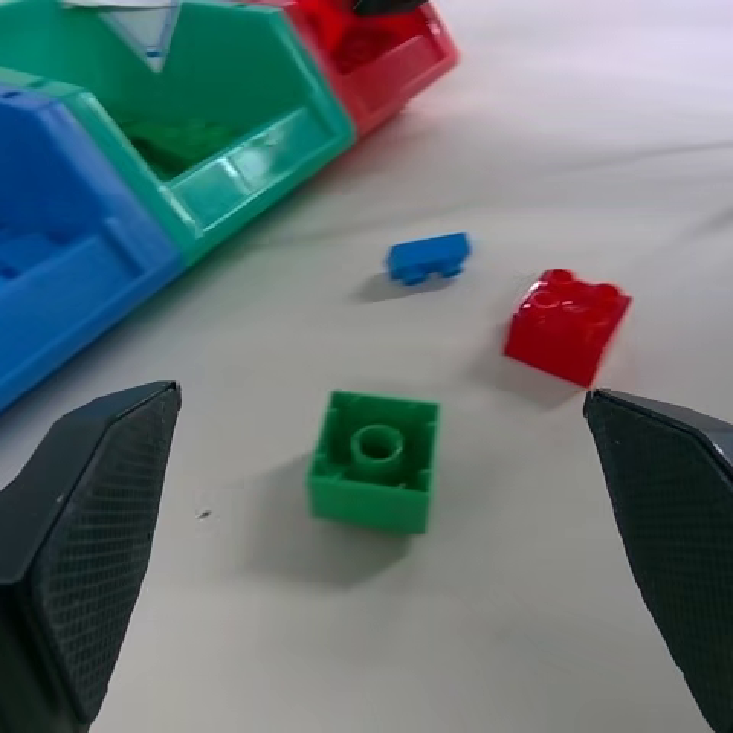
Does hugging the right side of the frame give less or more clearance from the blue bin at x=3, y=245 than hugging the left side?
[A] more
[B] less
[A] more
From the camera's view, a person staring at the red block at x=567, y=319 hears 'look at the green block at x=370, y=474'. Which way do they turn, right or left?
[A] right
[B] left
[B] left
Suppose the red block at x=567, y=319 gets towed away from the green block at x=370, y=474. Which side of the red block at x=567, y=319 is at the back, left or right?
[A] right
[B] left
[B] left
